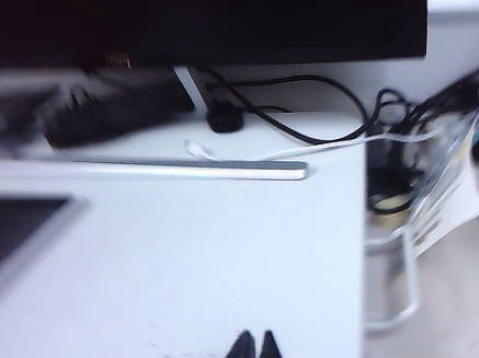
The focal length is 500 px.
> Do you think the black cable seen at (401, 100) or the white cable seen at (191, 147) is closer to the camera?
The white cable
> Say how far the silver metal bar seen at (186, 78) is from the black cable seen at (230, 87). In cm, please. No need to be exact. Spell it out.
Eight centimetres
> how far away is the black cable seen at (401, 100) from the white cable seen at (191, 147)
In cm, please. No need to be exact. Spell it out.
Twenty-six centimetres
